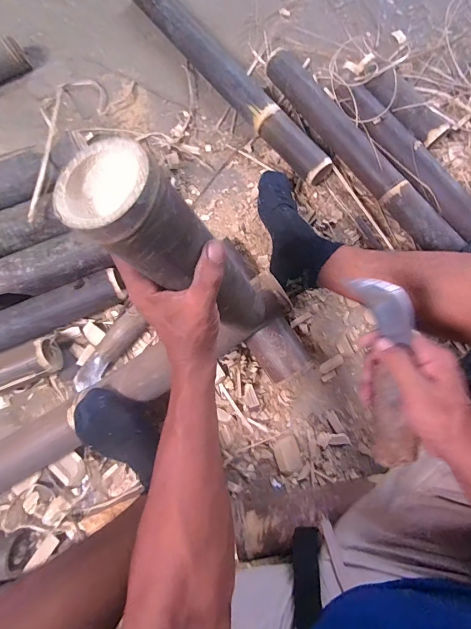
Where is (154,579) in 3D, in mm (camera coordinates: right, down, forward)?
(-62, 206, 298)

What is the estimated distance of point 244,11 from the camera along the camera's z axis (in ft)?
2.45

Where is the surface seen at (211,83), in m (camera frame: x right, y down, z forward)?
(-0.048, -0.480, 0.705)

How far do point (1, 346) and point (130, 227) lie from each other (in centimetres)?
56.6

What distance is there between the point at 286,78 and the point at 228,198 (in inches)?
10.16

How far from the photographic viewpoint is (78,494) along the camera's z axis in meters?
0.63

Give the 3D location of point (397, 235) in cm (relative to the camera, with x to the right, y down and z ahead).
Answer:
(31.6, -15.4, 65.3)

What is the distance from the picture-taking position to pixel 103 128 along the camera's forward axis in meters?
0.72

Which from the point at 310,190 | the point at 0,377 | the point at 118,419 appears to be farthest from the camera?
the point at 310,190

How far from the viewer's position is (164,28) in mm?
711

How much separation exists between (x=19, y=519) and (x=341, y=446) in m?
0.54

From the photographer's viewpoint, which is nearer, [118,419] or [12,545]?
[118,419]

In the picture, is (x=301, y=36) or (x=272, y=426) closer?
(x=272, y=426)

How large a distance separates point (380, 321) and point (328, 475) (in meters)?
0.38

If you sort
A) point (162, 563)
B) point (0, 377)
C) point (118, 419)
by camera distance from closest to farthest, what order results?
1. point (162, 563)
2. point (118, 419)
3. point (0, 377)

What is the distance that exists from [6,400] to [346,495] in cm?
61.3

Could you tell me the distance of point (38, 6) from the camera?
78.7 centimetres

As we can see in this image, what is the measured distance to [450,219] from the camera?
60.2 cm

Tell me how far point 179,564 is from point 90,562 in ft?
0.53

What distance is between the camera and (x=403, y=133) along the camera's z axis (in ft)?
2.02

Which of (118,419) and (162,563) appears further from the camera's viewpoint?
(118,419)

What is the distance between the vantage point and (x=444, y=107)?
0.66m

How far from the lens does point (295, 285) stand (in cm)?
57.0
